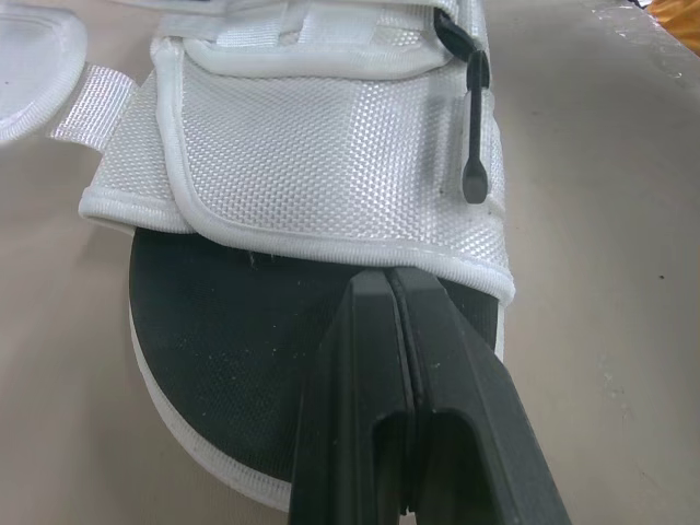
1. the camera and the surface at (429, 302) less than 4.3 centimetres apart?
No
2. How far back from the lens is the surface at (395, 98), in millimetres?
118 millimetres
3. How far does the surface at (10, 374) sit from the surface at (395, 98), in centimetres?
13.7 centimetres
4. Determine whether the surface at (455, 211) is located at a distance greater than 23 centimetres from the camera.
No
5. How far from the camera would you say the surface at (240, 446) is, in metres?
0.088 metres
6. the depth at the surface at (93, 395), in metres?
0.118 metres
